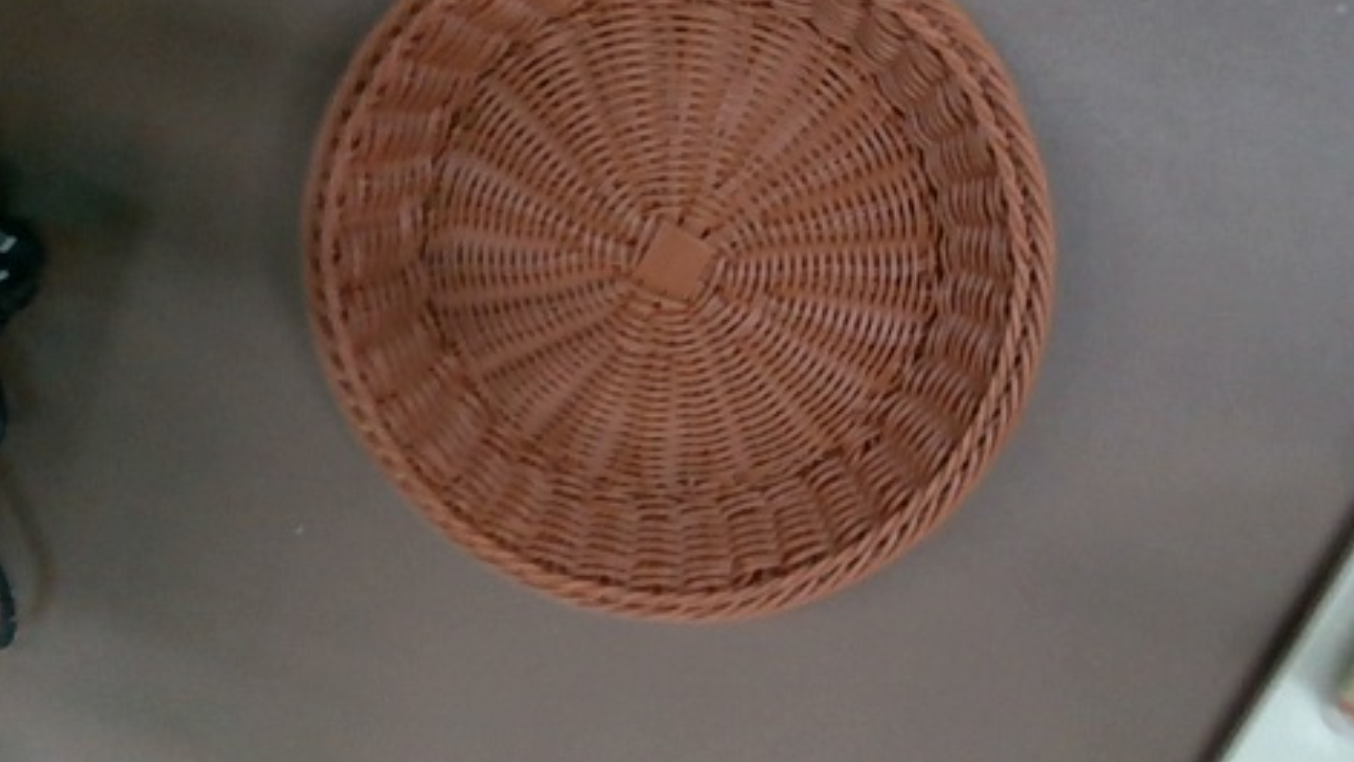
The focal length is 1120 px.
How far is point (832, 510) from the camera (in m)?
0.478
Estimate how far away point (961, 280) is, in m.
0.453
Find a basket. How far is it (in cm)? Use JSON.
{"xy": [679, 225], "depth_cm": 46.8}
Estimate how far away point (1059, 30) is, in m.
0.445
